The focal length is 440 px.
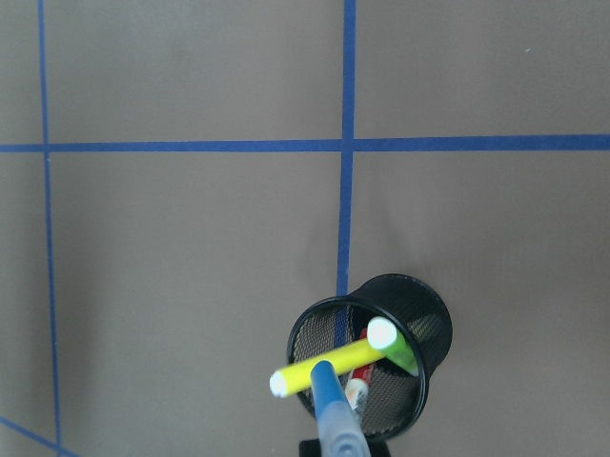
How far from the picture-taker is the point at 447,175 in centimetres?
31.9

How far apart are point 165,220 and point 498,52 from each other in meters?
0.336

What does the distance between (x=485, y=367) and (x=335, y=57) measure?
0.861ft

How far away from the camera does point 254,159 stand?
0.397 meters

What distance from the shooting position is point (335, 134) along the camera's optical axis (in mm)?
357

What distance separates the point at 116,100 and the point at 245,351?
11.77 inches

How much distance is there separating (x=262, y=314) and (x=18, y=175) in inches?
15.78

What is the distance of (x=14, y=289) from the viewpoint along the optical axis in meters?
0.599

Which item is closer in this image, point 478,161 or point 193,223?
point 478,161

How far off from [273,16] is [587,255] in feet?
0.993

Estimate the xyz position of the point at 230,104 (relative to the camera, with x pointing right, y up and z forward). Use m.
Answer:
(-0.069, 0.113, 0.404)

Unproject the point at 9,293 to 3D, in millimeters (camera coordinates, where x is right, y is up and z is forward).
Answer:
(-411, -93, 607)

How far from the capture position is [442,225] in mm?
324

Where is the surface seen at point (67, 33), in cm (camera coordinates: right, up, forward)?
(-27.2, 22.1, 50.1)

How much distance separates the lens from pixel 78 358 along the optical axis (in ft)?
1.783

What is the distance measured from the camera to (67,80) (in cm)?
50.8

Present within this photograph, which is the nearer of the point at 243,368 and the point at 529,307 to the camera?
the point at 529,307

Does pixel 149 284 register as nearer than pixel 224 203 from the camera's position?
No

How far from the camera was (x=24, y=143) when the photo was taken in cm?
56.0

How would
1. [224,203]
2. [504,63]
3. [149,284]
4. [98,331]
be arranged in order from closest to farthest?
1. [504,63]
2. [224,203]
3. [149,284]
4. [98,331]

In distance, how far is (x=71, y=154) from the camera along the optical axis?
51.7 centimetres

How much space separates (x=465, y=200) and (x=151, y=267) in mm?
326

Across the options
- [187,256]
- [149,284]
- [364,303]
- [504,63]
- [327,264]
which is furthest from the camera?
[149,284]
